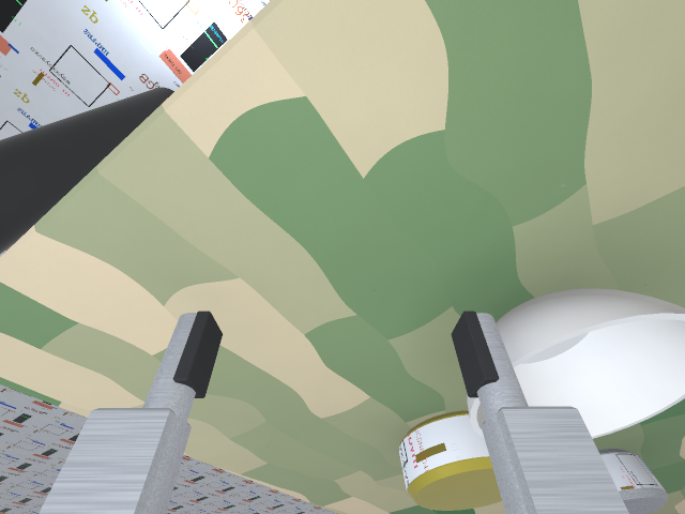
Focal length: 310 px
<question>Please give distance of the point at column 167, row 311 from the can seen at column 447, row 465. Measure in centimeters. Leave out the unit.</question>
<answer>18.2</answer>
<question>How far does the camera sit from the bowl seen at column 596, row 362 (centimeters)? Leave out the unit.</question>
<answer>16.3</answer>
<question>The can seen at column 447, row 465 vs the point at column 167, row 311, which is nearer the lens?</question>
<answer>point at column 167, row 311</answer>
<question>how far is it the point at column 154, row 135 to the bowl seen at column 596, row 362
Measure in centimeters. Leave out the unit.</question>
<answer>22.6</answer>
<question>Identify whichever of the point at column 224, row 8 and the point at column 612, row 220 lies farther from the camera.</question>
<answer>point at column 224, row 8</answer>
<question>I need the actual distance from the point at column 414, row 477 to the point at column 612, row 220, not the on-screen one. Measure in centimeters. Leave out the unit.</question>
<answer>18.5</answer>
